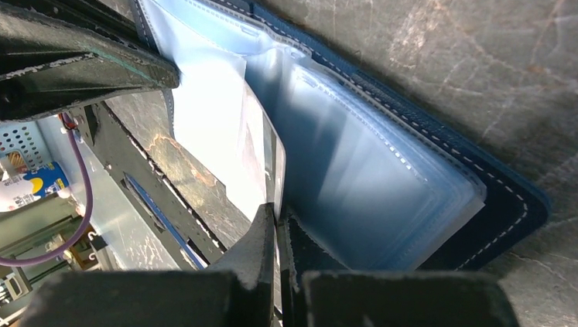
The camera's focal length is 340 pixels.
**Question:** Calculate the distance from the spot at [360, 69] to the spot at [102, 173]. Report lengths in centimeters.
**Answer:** around 40.2 centimeters

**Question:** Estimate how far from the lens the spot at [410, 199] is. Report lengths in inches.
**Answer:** around 3.6 inches

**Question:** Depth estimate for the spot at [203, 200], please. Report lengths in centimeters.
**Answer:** around 22.7 centimeters

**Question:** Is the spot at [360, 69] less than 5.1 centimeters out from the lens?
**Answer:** no

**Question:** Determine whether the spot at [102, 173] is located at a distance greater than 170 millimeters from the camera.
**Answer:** yes

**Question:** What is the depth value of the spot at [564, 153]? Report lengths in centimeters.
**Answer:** around 7.2 centimeters

